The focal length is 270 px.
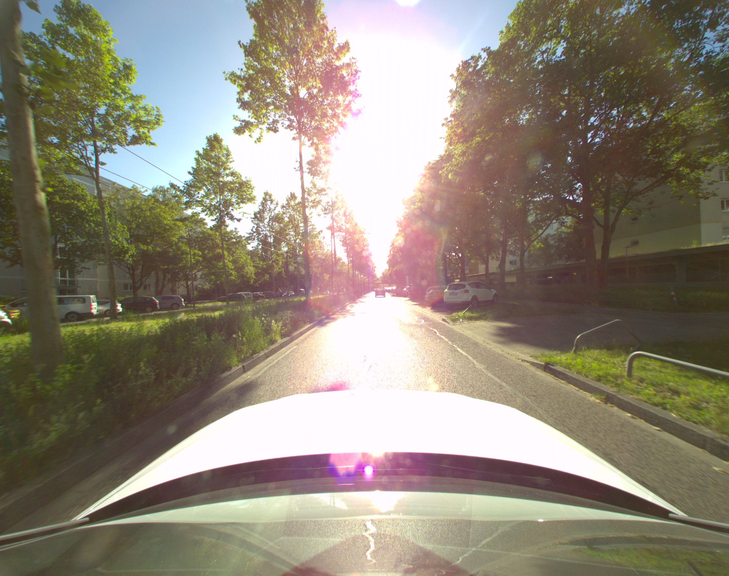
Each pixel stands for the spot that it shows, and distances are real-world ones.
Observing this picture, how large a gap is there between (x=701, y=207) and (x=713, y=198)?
1377 mm

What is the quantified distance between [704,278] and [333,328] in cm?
3387

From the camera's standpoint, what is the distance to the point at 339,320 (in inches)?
523

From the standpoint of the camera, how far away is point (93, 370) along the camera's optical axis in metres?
3.21

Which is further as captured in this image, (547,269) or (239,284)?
(239,284)

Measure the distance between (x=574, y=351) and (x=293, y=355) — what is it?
5822 millimetres

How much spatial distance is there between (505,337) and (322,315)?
948cm

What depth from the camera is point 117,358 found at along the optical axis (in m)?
3.90

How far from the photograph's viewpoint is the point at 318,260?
76289mm

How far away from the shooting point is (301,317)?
430 inches

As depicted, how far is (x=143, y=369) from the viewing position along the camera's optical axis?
11.3 feet

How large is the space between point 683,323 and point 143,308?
120 feet

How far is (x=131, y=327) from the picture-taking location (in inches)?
477

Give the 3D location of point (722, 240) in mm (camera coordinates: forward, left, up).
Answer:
(25567, -33118, 4223)

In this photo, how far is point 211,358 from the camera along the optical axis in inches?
188

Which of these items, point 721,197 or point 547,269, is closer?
point 721,197

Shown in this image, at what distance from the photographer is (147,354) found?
383 cm

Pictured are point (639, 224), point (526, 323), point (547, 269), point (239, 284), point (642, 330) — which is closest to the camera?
point (642, 330)

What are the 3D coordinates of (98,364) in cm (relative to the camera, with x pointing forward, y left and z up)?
(344, 343, -97)

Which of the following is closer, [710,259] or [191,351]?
[191,351]

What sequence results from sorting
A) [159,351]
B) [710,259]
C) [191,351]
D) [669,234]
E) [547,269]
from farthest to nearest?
[547,269] > [669,234] > [710,259] > [191,351] > [159,351]

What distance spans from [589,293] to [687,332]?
10255 mm

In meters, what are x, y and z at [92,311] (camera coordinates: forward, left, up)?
(20.94, 21.29, -1.93)
